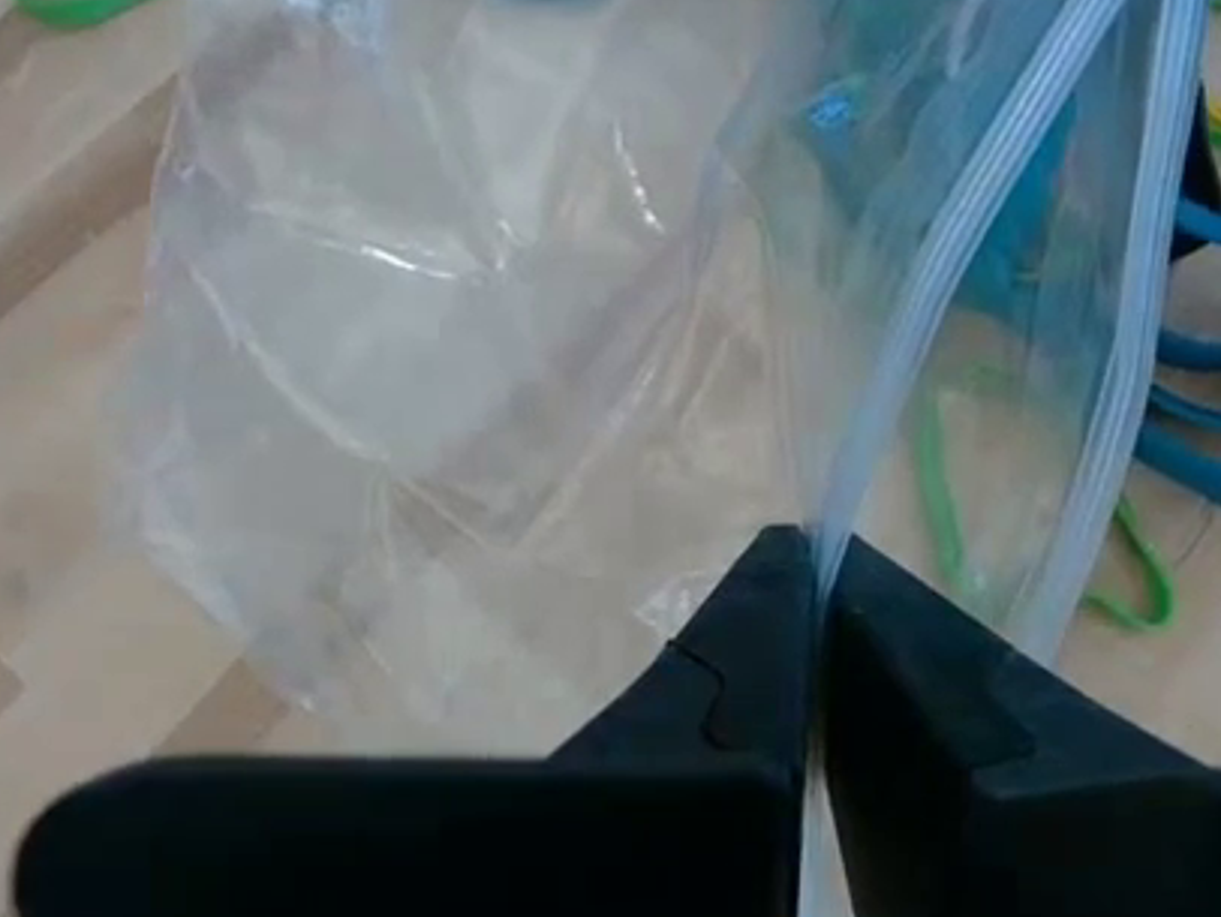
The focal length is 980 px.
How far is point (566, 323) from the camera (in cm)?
21.9
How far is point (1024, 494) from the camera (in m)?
0.21
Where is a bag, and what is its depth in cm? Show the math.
Location: (663, 157)
Endpoints: (146, 317), (1159, 293)
Size in pixels = sqrt((1159 - 146)^2 + (317 - 293)^2) = 1013 px
Real size: about 22.4 cm
Depth = focal length * real size / size in pixels = 980 * 22.4 / 1013 = 21.7 cm
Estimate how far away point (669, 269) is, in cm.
22.3
